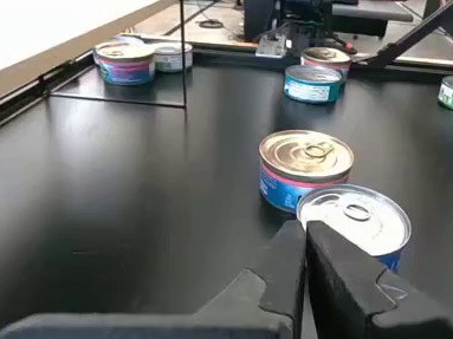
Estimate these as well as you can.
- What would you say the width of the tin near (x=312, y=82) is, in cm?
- 8.2 cm
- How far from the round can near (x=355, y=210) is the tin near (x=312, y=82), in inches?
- 12.2 in
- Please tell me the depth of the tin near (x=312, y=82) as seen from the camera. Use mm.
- 564 mm
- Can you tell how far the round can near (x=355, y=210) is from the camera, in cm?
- 29.9 cm
